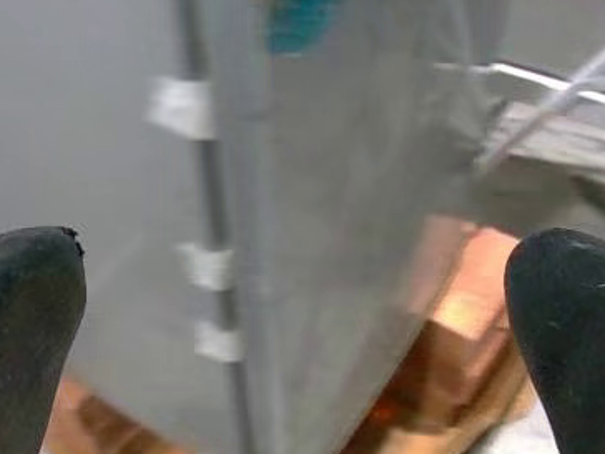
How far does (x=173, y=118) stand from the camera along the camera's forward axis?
14.07 inches

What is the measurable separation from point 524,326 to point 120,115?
1.042 feet

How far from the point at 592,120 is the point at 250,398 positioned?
1.958ft

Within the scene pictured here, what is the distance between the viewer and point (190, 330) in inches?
18.85

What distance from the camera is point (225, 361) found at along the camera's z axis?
48.6 cm

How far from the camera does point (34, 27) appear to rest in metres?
0.373

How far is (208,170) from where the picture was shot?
37.3 centimetres

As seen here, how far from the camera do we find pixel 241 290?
1.433 feet

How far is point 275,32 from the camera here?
0.337m

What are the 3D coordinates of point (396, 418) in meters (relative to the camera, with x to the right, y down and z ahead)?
(0.127, 0.262, 0.945)

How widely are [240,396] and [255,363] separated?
0.045 m

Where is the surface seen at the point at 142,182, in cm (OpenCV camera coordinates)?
(-9.6, -2.7, 40.3)

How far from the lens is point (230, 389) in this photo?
0.508 meters

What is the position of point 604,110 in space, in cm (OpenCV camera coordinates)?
(36.7, -14.2, 85.7)

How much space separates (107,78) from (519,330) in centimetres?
31.3

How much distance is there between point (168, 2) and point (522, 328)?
265 millimetres

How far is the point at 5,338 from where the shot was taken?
7.0 cm
